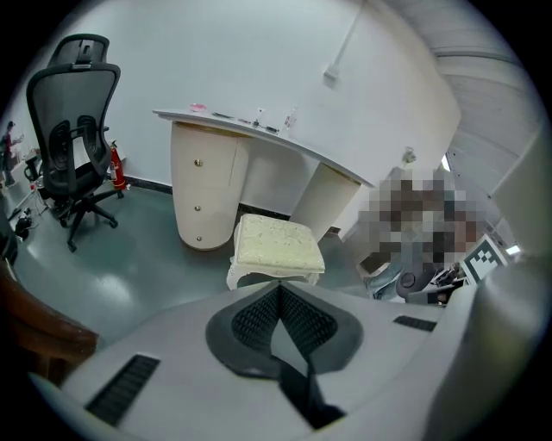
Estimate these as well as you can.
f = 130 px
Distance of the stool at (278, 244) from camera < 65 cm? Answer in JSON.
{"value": true}
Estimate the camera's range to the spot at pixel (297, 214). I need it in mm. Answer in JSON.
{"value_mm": 904}
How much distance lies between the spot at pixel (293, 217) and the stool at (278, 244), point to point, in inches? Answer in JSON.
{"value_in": 19.0}
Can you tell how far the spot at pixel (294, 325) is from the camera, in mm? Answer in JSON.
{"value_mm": 84}
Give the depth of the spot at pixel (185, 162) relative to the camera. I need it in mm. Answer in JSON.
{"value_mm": 423}
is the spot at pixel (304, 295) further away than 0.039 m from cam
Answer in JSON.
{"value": true}
